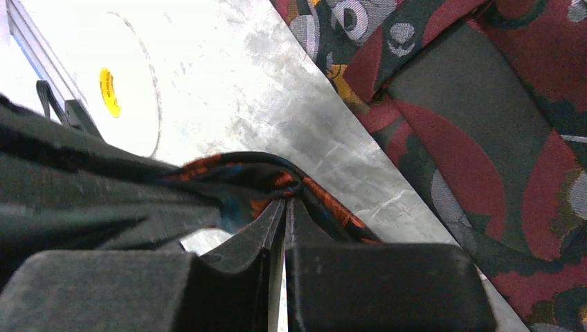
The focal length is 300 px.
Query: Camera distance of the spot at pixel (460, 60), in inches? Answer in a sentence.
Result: The spot at pixel (460, 60) has a depth from the camera of 3.2 inches.
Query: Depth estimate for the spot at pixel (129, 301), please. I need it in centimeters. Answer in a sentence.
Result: From the lens, the spot at pixel (129, 301) is about 3.0 centimeters away.
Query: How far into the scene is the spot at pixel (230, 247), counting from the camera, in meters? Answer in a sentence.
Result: The spot at pixel (230, 247) lies at roughly 0.083 meters from the camera.
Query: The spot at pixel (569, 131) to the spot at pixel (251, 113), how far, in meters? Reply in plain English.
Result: Straight-line distance, the spot at pixel (569, 131) to the spot at pixel (251, 113): 0.129 meters.
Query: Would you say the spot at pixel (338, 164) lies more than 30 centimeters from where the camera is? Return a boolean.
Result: False
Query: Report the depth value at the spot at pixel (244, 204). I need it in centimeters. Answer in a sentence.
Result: In camera coordinates, the spot at pixel (244, 204) has a depth of 14.2 centimeters.
